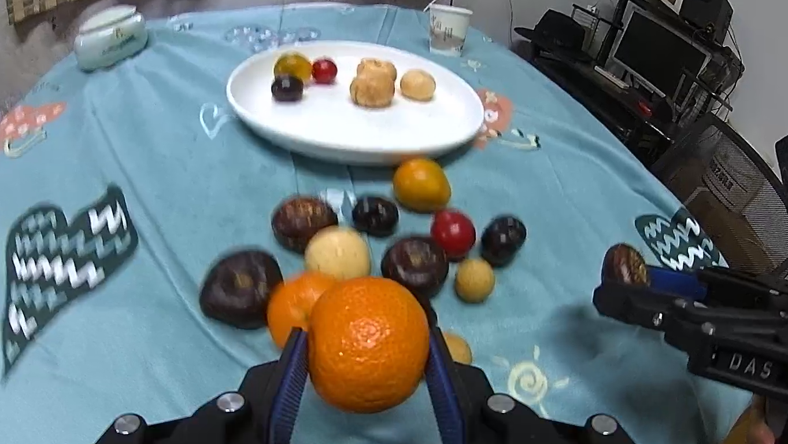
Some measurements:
Prompt: Regardless of apparent size in the photo, which is smaller, the red tomato at (452, 228) or the paper cup?
Response: The red tomato.

Prompt: Considering only the vertical axis of the image, is the red tomato at (452, 228) down or up from the white plate at (327, 127)?
Response: Down.

Prompt: In image coordinates, must the paper cup move up or down to reach the red tomato at (452, 228)?
Response: Down.

Prompt: The red tomato at (452, 228) is where the white plate at (327, 127) has to end up. Which way does it move, left or right?
Response: Right.

Prompt: Is the paper cup farther from the camera than the red tomato at (452, 228)? Answer farther if so, closer if not.
Response: Farther.

Prompt: The white plate at (327, 127): which way does the paper cup have to move to get there, right or left?
Response: Left.

